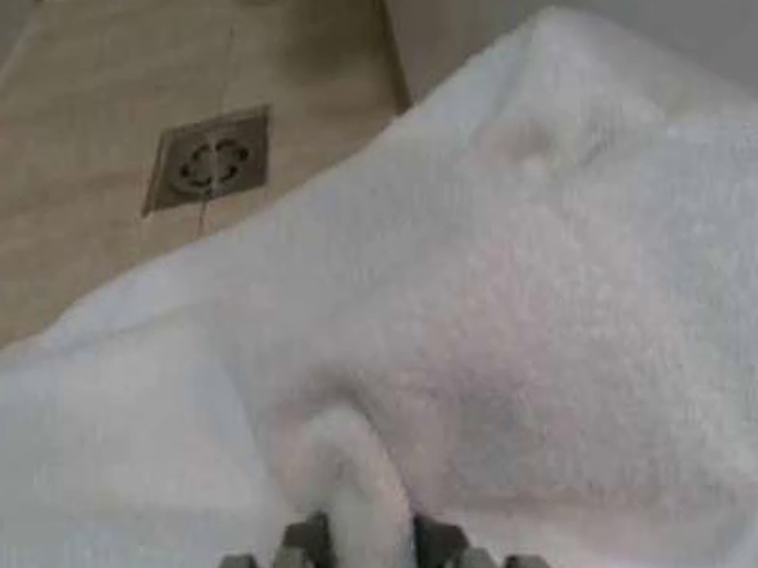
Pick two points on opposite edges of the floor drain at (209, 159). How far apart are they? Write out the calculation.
True size ≈ 9.7 cm
Edges: (151, 175), (268, 144)
Apparent size = √((268 − 151)² + (175 − 144)²) = 121 px
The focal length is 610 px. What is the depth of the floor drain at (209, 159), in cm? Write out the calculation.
Depth = focal length × true size ÷ apparent size = 610 × 9.7 ÷ 121 = 48.9 cm
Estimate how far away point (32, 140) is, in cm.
55.2
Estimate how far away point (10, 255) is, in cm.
45.5
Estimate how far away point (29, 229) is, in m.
0.473
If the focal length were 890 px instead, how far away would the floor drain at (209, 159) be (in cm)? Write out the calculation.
Depth = focal length × true size ÷ apparent size = 890 × 9.7 ÷ 121 = 71.3 cm
